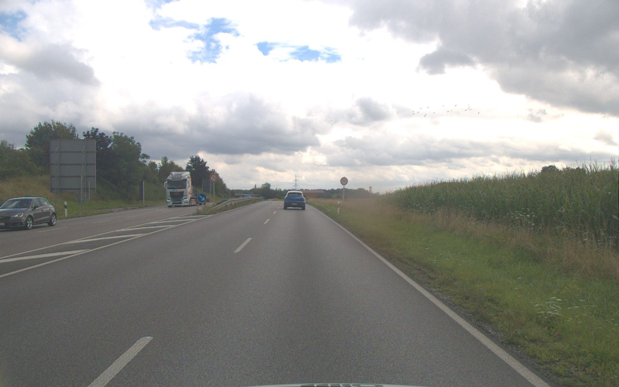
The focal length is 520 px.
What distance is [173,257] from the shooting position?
12159 millimetres

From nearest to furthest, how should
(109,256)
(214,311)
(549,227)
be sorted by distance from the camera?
(214,311) → (109,256) → (549,227)

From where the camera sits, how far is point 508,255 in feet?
42.1

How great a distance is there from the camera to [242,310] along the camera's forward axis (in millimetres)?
6805

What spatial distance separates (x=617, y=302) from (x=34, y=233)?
20759 mm

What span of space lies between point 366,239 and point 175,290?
10391 millimetres

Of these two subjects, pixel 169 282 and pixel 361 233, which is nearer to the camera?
pixel 169 282

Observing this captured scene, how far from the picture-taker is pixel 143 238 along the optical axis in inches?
661

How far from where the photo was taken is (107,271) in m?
10.0

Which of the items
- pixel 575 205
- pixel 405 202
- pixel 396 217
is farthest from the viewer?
pixel 405 202

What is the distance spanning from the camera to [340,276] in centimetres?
969

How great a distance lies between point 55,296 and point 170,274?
7.63ft

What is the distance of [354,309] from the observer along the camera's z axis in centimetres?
699

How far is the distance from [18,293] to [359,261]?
6.69 meters

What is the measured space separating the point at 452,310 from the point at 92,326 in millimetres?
4490

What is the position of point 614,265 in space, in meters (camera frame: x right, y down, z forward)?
(5.52, 1.32, 9.58)

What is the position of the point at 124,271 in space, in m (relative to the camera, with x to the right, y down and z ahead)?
(-3.68, 1.49, 10.05)

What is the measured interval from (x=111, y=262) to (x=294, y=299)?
17.8 ft

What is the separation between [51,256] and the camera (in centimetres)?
1237

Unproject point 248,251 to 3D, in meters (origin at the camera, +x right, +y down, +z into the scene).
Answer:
(-1.70, 1.51, 13.47)

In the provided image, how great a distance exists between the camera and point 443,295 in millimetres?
8196

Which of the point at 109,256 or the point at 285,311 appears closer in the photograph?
the point at 285,311

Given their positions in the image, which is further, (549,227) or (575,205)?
(549,227)
